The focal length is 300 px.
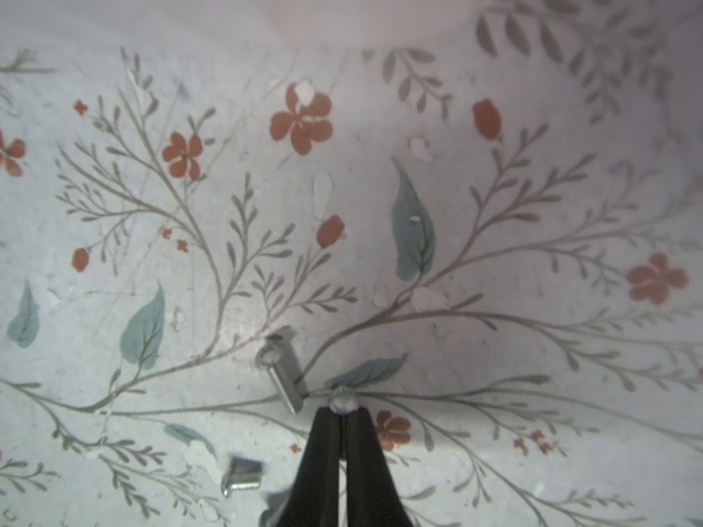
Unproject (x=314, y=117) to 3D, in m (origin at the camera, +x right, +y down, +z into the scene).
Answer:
(-0.010, -0.037, 0.079)

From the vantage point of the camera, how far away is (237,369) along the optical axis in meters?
0.10

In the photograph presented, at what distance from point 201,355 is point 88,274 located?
1.78 inches

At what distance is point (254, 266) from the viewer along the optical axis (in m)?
0.09

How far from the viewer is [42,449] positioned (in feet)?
0.39

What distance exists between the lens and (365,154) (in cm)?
8.1

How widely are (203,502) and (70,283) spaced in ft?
0.31

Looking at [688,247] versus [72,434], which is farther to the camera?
[72,434]

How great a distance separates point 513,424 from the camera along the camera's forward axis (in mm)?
99

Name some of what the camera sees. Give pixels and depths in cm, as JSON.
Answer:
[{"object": "short loose screw", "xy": [240, 475], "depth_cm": 11.1}, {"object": "long loose screw", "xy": [282, 372], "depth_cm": 9.9}]

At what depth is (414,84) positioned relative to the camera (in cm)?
7.6

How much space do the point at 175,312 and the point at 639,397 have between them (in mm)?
149

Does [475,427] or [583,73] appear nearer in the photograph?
[583,73]

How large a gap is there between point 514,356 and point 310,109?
0.09 m

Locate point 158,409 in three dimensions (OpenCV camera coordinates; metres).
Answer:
(-0.072, 0.051, 0.108)

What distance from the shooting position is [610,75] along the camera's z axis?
7.3 centimetres

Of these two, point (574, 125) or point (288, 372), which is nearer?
point (574, 125)

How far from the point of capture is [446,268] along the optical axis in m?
0.09
